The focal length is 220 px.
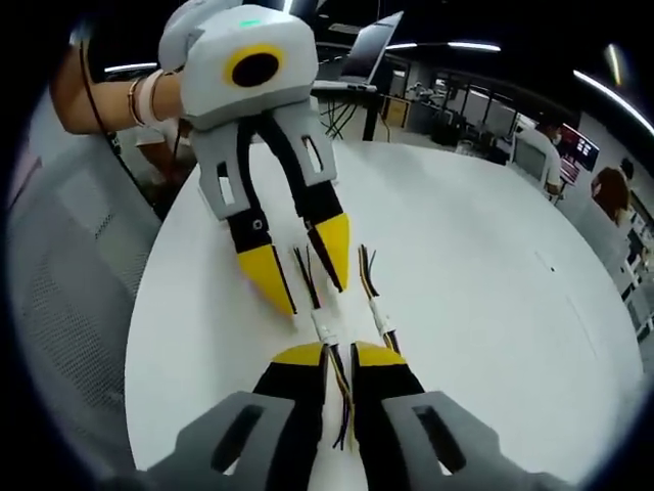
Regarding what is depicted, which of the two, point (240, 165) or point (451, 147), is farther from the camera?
point (451, 147)

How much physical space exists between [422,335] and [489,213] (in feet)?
1.037

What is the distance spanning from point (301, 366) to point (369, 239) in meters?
0.176

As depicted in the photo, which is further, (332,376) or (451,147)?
(451,147)

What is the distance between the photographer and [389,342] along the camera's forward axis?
149 millimetres

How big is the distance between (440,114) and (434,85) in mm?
794

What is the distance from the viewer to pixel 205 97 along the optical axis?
0.075 m

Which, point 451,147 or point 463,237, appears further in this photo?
point 451,147

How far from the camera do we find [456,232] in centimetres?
26.7

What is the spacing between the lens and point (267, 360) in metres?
0.133

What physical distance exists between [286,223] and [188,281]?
12.8 cm

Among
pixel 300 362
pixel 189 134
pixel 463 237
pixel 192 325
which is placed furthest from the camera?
pixel 463 237

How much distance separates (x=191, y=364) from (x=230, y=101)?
17.7 centimetres

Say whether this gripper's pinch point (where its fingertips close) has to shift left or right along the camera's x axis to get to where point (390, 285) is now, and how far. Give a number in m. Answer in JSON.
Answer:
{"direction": "right", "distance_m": 0.042}

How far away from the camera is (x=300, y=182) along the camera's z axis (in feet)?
0.410

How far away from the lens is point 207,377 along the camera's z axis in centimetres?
11.4

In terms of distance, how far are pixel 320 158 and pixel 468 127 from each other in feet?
16.975

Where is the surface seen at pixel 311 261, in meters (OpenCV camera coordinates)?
(-0.022, 0.015, 0.206)

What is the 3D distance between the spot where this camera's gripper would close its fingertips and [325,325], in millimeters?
37

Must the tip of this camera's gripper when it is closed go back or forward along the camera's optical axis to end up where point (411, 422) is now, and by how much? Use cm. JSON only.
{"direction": "back", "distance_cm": 8.6}

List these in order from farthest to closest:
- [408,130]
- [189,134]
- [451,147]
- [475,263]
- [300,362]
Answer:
[408,130] > [451,147] > [475,263] > [189,134] > [300,362]

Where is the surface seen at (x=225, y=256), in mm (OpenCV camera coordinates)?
(-110, 10, 199)

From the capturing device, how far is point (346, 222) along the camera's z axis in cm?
13.3

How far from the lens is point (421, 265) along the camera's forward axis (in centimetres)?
21.5

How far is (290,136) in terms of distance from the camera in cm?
12.0

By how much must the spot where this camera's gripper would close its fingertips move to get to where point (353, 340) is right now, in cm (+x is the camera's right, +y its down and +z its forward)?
(0.3, 1.6, 2.4)

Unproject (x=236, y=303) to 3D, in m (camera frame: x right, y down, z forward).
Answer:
(-0.082, 0.048, 0.164)
